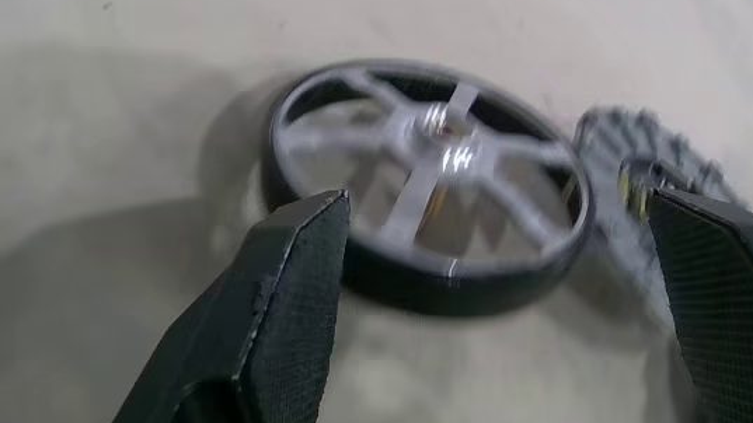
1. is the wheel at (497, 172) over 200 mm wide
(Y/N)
N
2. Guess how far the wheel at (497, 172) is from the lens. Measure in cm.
about 14.0 cm
